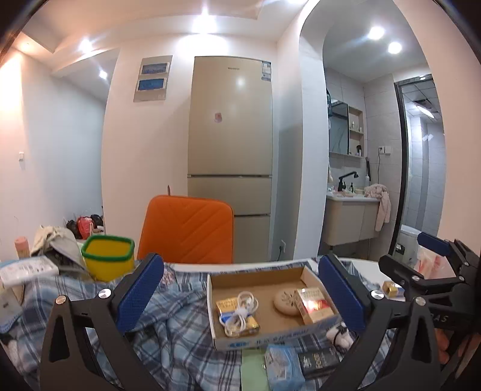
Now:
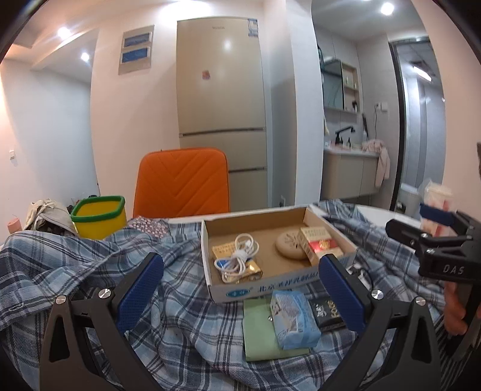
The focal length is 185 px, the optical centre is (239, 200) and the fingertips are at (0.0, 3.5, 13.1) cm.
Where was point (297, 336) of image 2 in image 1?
[285, 382]
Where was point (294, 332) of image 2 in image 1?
[282, 379]
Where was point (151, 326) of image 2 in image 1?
[161, 365]
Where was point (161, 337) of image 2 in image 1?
[170, 375]
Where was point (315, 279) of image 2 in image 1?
[306, 334]
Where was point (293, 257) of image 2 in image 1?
[288, 313]
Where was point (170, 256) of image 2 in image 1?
[177, 305]
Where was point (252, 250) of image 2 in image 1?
[252, 308]
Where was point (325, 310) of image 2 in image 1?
[310, 362]
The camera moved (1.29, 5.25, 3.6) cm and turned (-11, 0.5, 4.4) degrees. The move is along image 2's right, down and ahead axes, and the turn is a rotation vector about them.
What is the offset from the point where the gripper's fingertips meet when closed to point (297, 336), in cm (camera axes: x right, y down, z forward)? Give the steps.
Match in image 1: (285, 382)
Lens distortion: too large to triangulate
Depth by eye ≈ 14.1 cm
Right of the camera ≈ 5.8 cm
Down from the camera ≈ 13.6 cm
From the fingertips = (right, down, depth) − fingertips = (5.8, 13.6, 14.1) − (0.0, 3.5, 13.1) = (5.8, 10.1, 1.0) cm
Would the fingertips close on that exact spot? no
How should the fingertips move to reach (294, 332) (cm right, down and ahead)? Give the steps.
Match in image 1: (282, 379)
Lens distortion: too large to triangulate
Depth by eye ≈ 14.3 cm
Right of the camera ≈ 5.4 cm
Down from the camera ≈ 13.0 cm
From the fingertips = (right, down, depth) − fingertips = (5.4, 13.0, 14.3) − (0.0, 3.5, 13.1) = (5.4, 9.5, 1.2) cm
Would the fingertips close on that exact spot? no
